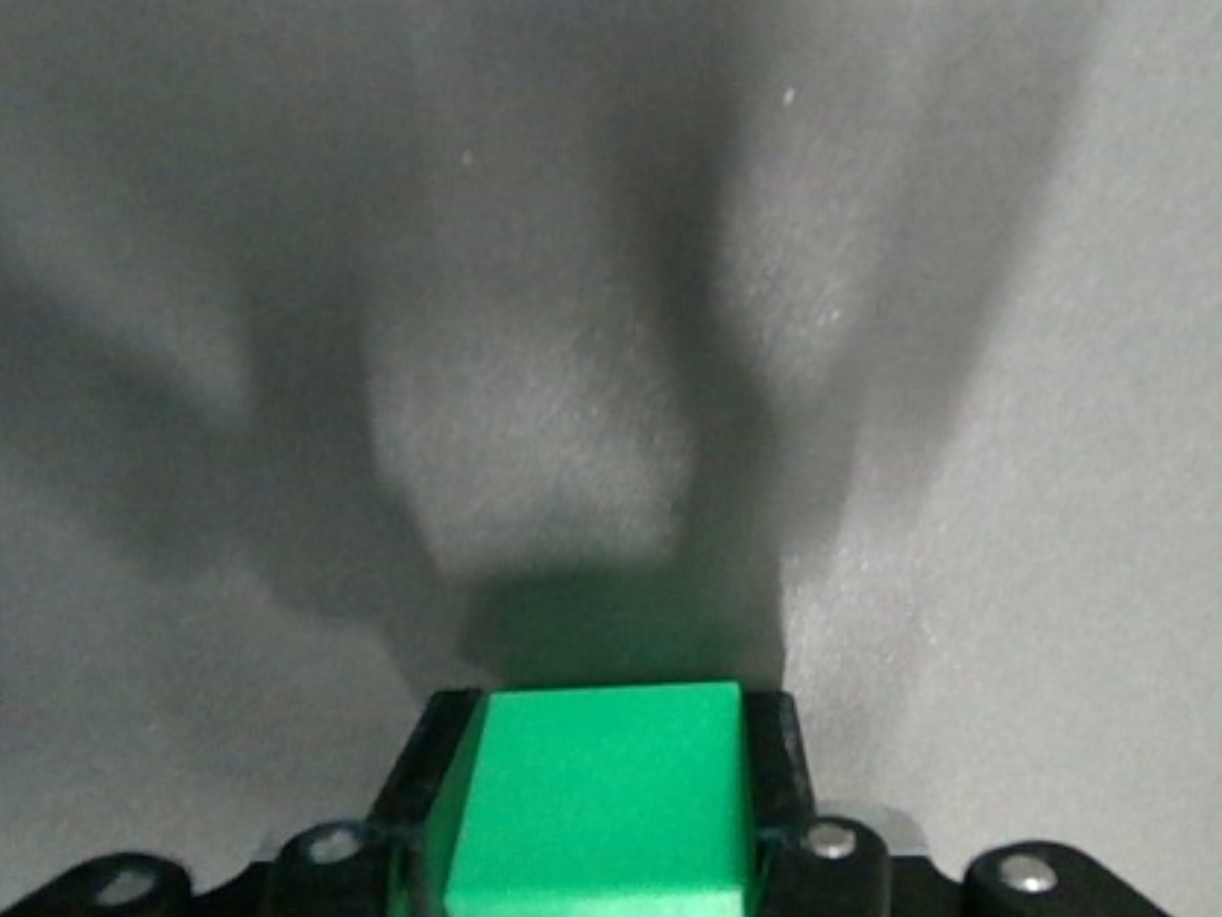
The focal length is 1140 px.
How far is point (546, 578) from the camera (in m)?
0.151
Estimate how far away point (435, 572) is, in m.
0.150
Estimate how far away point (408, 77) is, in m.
0.116
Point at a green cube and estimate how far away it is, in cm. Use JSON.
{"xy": [602, 854], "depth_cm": 12.8}
